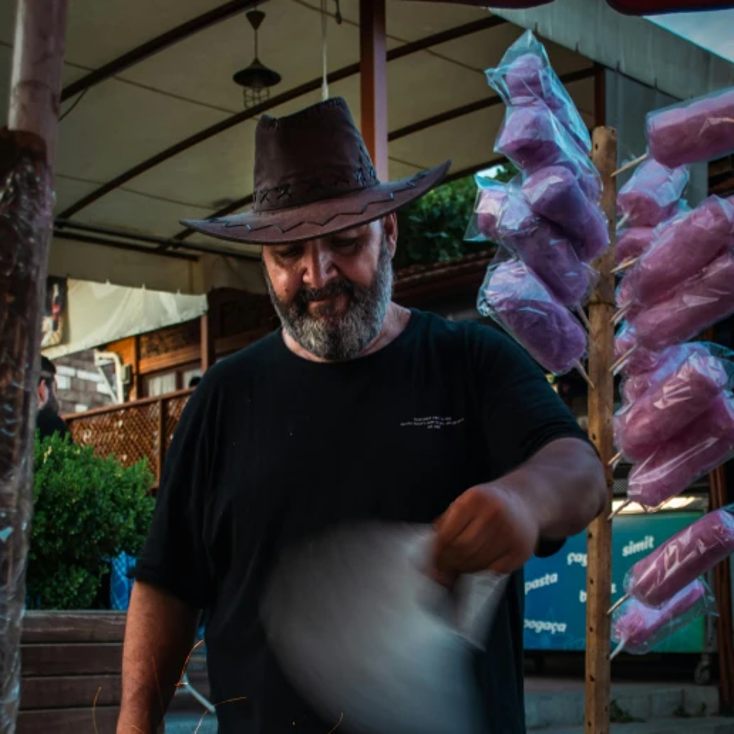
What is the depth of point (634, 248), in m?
4.766
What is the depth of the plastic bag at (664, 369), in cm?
447.3
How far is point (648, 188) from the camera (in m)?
4.758
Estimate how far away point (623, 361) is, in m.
4.512
